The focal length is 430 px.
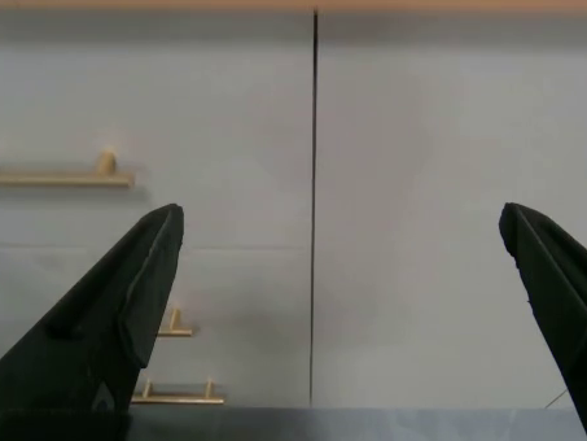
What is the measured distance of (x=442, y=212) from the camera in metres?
0.39

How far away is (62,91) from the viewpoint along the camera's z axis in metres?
0.29

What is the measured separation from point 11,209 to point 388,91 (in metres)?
0.34

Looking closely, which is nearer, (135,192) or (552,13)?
(552,13)

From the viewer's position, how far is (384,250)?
1.457 feet

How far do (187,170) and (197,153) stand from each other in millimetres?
22

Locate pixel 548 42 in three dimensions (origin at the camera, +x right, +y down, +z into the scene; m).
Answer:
(0.160, -0.112, 0.256)

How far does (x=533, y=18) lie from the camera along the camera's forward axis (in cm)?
24.6

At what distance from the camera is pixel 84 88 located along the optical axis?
28.6 cm

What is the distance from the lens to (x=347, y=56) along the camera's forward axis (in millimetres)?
264

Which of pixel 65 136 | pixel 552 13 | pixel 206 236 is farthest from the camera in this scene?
pixel 206 236

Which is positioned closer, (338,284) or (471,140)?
(471,140)

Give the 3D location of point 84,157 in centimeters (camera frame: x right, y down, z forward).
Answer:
(-16.2, -4.9, 33.5)

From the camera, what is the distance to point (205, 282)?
1.586 feet

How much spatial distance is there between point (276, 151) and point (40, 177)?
0.581 ft

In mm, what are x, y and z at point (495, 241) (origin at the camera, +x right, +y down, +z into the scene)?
(208, 22, 424)

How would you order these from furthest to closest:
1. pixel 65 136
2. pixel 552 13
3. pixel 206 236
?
pixel 206 236 → pixel 65 136 → pixel 552 13

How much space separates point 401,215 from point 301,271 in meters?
0.13

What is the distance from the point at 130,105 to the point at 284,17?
4.92 inches

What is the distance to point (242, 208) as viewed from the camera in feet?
1.27

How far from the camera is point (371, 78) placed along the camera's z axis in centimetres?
27.6

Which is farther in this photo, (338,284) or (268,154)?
(338,284)

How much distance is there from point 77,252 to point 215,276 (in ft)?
0.47
